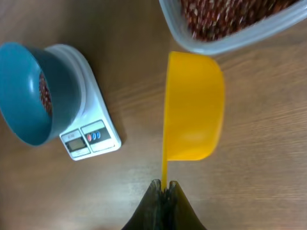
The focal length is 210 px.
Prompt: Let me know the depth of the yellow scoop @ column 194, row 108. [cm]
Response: 9.9 cm

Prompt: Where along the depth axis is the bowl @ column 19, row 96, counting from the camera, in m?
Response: 0.413 m

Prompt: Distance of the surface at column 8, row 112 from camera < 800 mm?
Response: yes

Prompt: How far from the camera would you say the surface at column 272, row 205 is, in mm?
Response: 267 mm

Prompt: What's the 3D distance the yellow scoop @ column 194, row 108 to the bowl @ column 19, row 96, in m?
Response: 0.419 m

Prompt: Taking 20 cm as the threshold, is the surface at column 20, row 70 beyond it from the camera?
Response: yes

